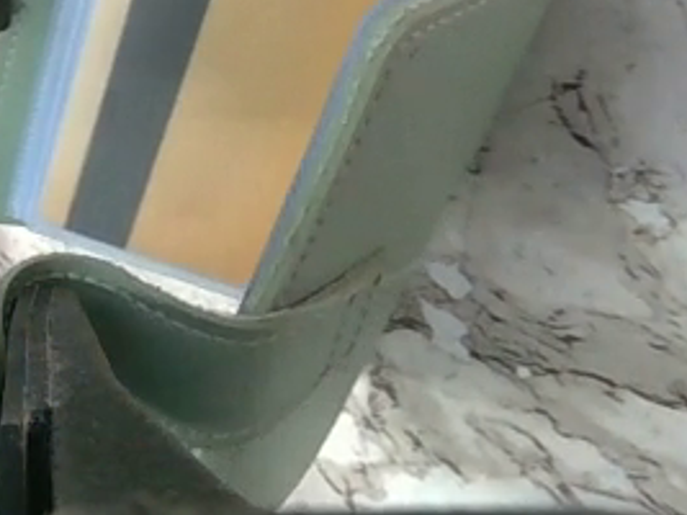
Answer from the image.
| more distant: point 111,397 or point 510,361 | Point 510,361 |
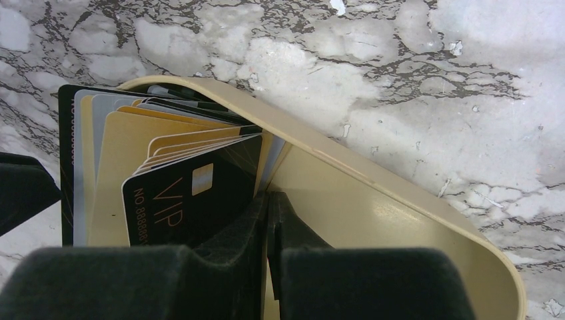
| more distant: point 432,277 or point 342,119 | Point 342,119 |
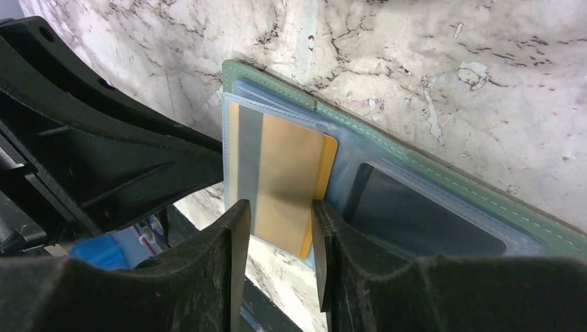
| more distant: point 157,175 or point 556,245 | Point 157,175 |
